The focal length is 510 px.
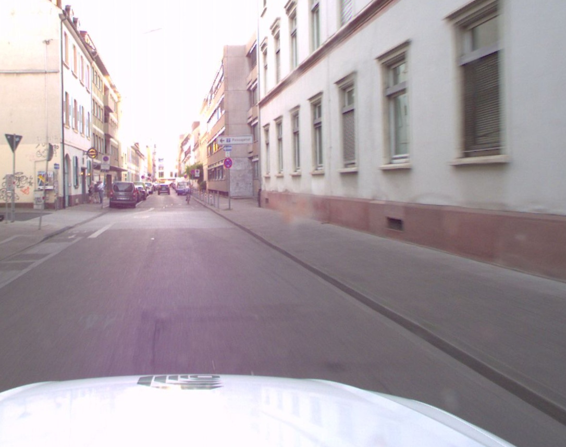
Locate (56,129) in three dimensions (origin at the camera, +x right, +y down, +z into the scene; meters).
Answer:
(-13.25, -5.36, 27.12)

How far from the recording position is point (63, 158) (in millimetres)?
27779

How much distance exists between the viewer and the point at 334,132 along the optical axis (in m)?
16.4

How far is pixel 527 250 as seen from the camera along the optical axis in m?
8.34

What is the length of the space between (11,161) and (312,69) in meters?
18.7

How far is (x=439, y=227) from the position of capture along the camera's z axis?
419 inches

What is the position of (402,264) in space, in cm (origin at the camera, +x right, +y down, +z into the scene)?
(185, 64, 919)

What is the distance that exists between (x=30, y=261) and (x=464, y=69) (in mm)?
9069

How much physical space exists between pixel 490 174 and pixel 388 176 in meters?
3.82

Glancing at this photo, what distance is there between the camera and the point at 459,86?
32.4 ft

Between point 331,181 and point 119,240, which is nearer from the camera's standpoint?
point 119,240

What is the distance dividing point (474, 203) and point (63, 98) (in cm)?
2495

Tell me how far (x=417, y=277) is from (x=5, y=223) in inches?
618

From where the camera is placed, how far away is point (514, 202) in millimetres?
8635

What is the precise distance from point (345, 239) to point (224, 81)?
3599cm

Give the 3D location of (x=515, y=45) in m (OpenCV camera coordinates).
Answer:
(3.34, -2.67, 8.32)

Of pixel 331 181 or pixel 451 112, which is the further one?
pixel 331 181

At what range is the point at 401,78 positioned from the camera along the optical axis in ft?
42.4

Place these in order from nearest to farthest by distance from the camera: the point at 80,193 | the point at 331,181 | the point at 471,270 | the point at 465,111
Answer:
the point at 471,270
the point at 465,111
the point at 331,181
the point at 80,193

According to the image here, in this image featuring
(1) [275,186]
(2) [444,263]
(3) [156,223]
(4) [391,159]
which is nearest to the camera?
(2) [444,263]

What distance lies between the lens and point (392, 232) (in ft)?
41.5

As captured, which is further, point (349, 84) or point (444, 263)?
point (349, 84)

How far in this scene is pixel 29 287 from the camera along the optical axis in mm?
7202
